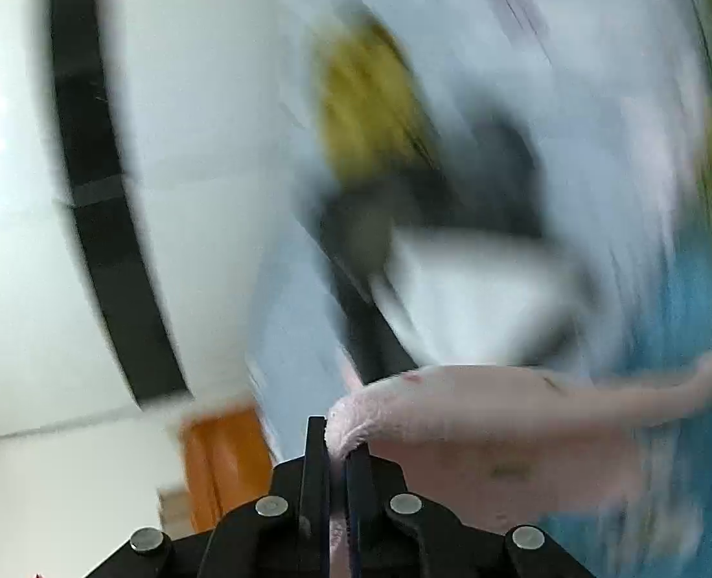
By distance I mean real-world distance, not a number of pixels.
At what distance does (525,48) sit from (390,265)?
0.909ft

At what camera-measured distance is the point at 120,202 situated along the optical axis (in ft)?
4.131

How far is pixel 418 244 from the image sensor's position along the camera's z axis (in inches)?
16.20

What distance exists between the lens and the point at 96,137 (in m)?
1.109

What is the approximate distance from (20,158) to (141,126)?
493mm

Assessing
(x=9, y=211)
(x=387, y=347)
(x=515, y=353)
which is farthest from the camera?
(x=9, y=211)

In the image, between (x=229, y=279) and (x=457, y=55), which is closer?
(x=457, y=55)

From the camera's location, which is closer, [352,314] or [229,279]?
[352,314]

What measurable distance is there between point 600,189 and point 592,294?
0.099m

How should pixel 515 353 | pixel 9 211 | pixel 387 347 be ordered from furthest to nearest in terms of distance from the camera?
pixel 9 211
pixel 387 347
pixel 515 353

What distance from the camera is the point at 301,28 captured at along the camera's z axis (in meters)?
0.847

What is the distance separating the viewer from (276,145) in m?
1.387

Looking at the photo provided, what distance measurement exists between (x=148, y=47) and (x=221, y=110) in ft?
1.200

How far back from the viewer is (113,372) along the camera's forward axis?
158.5cm

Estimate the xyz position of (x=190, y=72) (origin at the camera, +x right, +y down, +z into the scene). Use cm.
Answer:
(-54.5, -75.6, 113.5)

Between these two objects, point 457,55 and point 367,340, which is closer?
point 457,55

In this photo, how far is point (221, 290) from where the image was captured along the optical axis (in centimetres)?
160.9

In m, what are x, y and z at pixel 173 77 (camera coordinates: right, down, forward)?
(-0.602, -0.739, 1.123)

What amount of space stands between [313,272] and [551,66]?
957 millimetres

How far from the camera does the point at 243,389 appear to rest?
1.927 m

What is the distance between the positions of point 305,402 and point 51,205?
117.9 cm

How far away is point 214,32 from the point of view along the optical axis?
1088 millimetres

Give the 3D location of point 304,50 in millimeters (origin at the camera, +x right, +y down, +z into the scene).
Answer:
(-118, -602, 867)
